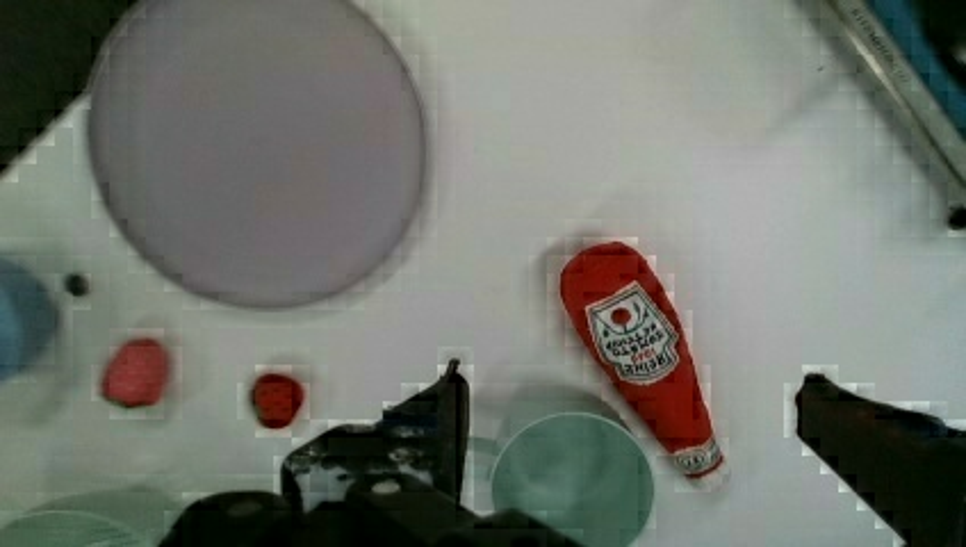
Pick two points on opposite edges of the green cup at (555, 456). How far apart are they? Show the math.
Actual size ≈ 11.9 cm
Opposite edges: (499, 434), (653, 497)
Size in pixels = √((653 − 499)² + (497 − 434)²) = 166 px
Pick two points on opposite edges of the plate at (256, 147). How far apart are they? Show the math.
Actual size ≈ 23.6 cm
Opposite edges: (89, 153), (424, 153)
Size in pixels = 424 − 89 = 335 px
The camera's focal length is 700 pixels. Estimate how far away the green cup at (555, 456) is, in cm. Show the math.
Distance = focal length × actual size / size in pixels = 700 × 11.9 / 166 = 50.2 cm
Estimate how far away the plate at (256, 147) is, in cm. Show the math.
Distance = focal length × actual size / size in pixels = 700 × 23.6 / 335 = 49.3 cm
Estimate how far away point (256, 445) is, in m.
0.532
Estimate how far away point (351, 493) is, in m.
0.102
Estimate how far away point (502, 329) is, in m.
0.536
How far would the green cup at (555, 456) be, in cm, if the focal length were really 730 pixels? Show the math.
Distance = focal length × actual size / size in pixels = 730 × 11.9 / 166 = 52.3 cm
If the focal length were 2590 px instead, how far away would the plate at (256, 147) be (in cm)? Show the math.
Distance = focal length × actual size / size in pixels = 2590 × 23.6 / 335 = 182.5 cm
